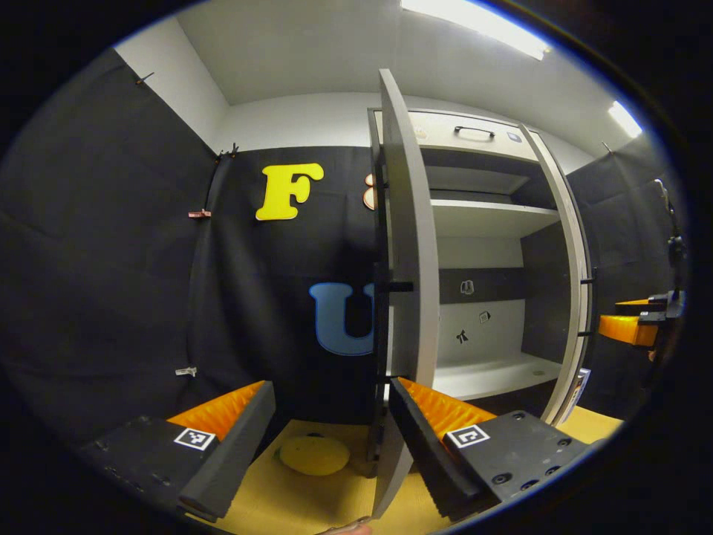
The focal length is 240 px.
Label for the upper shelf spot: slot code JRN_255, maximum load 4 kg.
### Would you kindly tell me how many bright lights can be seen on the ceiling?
Two

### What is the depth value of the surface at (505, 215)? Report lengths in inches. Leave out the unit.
19.4

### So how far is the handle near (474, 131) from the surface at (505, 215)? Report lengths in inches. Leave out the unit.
10.4

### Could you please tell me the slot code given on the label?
JRN_255

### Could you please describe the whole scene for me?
A pale cabinet with shelves stands with its doors open, in front of dark fabric hung along the walls. A yellow letter F and a blue letter U are on the fabric to the left of the cabinet. Black and orange gripper fingers reach in from the bottom of the view.

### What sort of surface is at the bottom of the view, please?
A yellowish, wood-like surface

